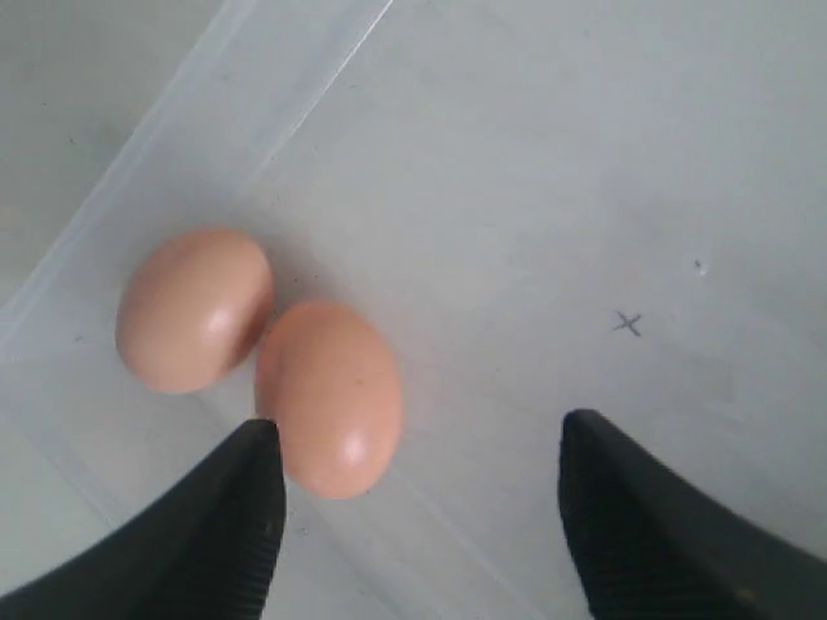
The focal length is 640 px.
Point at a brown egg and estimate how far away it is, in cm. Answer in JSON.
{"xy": [197, 304], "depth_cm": 18.9}
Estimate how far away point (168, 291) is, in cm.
18.9
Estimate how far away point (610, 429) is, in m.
0.107
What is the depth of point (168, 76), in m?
0.228
